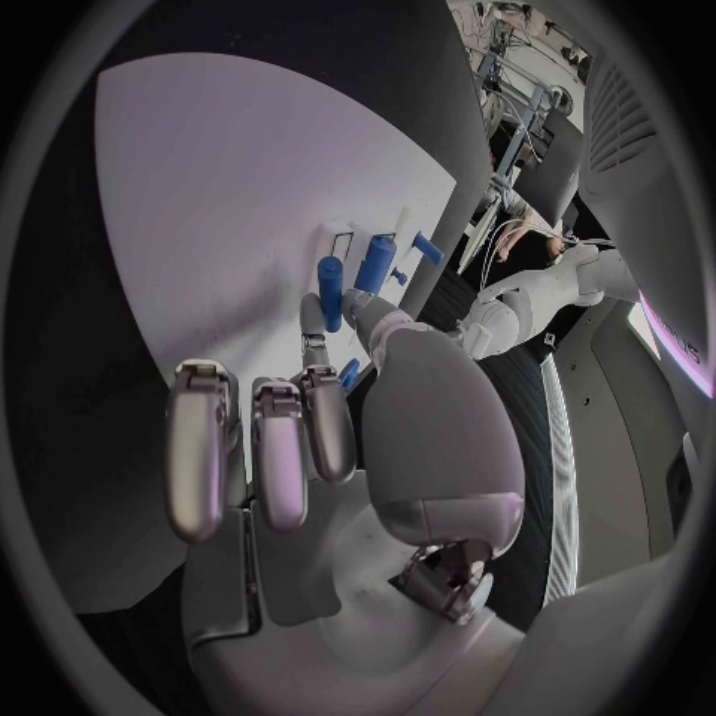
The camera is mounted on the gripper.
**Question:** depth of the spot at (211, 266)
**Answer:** 7.9 centimeters

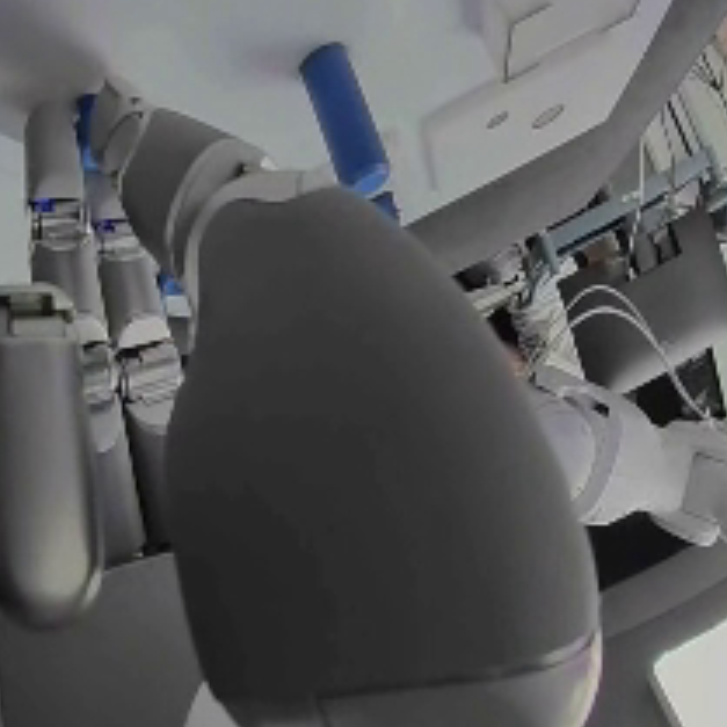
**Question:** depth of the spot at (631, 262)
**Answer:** 144.2 centimeters

